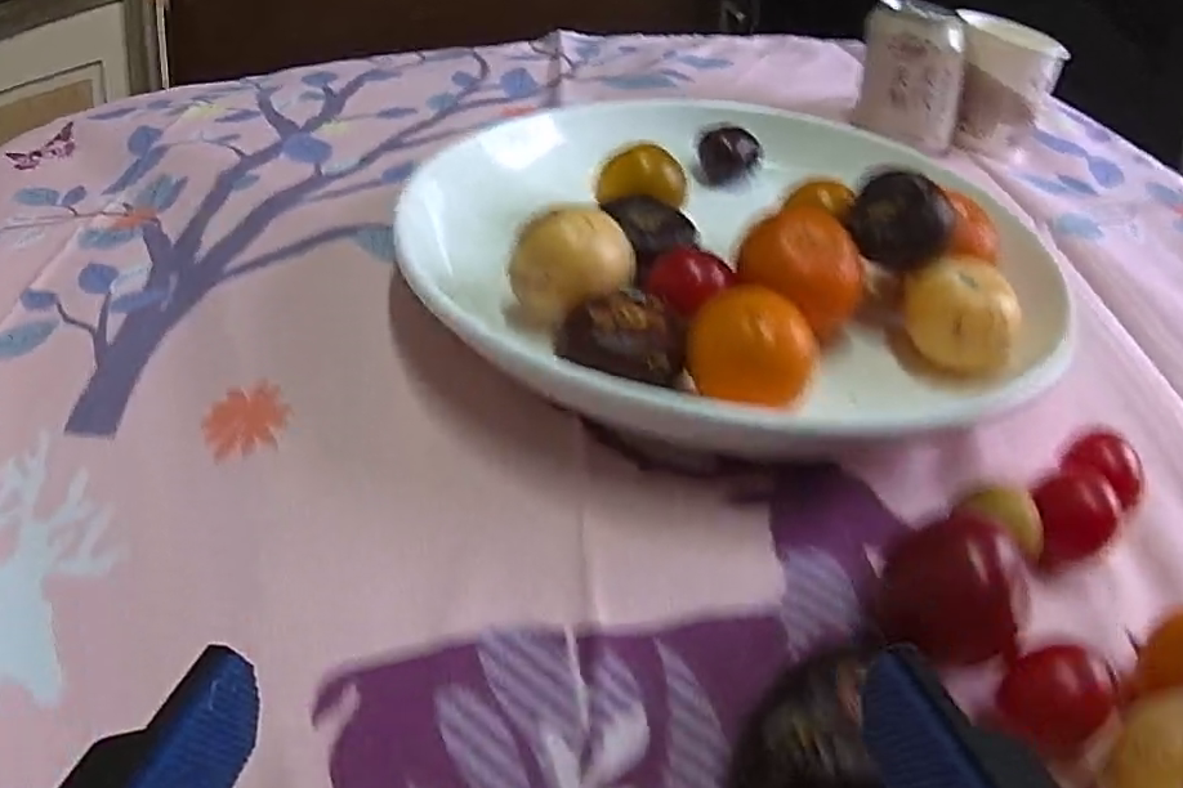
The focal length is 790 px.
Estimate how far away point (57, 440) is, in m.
0.24
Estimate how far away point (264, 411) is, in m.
0.24
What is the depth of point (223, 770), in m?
0.10
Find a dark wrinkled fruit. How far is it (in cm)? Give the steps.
Pixel: (623, 334)
Edges: (569, 315), (684, 352)
Size in the image = √((684 - 569)² + (352 - 315)²) = 121 px
Physical size ≈ 3.5 cm
Distance = focal length · physical size / size in the image = 790 · 3.5 / 121 = 22.9 cm
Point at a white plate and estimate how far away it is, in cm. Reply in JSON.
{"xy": [465, 206], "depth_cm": 30.9}
